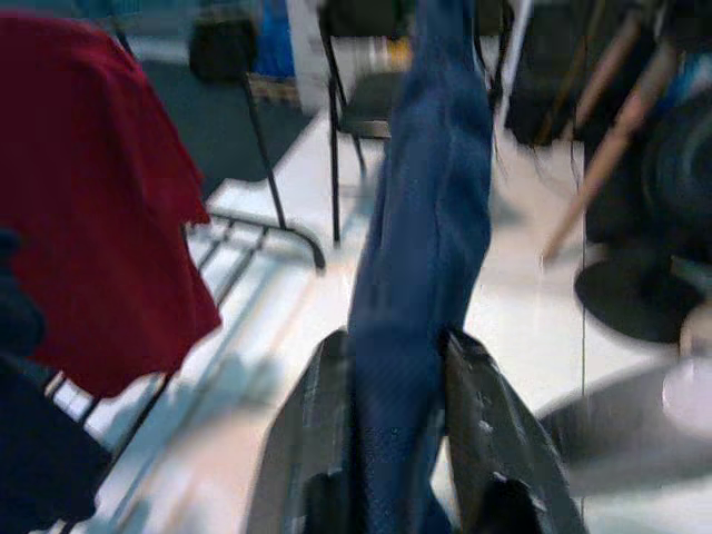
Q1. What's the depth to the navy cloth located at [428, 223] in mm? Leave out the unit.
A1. 109

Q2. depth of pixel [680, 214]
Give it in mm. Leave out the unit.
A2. 896

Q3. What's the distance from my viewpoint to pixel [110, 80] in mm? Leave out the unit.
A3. 513

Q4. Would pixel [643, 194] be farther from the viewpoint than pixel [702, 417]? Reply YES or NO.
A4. YES

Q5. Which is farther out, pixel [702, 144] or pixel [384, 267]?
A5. pixel [702, 144]

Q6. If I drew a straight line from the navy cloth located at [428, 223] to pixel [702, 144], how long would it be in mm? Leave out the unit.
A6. 974

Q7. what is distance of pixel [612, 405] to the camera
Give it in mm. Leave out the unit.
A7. 355

